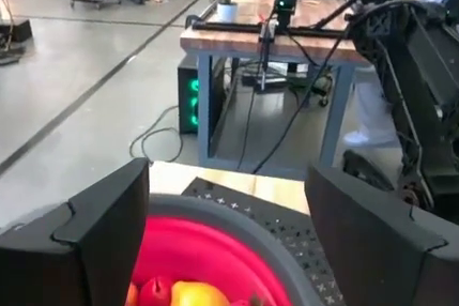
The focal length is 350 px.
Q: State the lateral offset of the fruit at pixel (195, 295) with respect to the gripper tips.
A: Roughly 0.013 m to the left.
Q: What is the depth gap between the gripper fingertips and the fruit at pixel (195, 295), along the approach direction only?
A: Looks like 0.082 m.
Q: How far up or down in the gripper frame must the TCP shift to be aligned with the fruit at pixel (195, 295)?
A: Moving 0.134 m down aligns it.
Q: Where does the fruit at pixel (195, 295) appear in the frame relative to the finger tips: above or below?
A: In the frame, the fruit at pixel (195, 295) is below the finger tips.
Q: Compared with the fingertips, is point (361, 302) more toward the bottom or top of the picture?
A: Point (361, 302) is closer to the bottom edge than the fingertips.
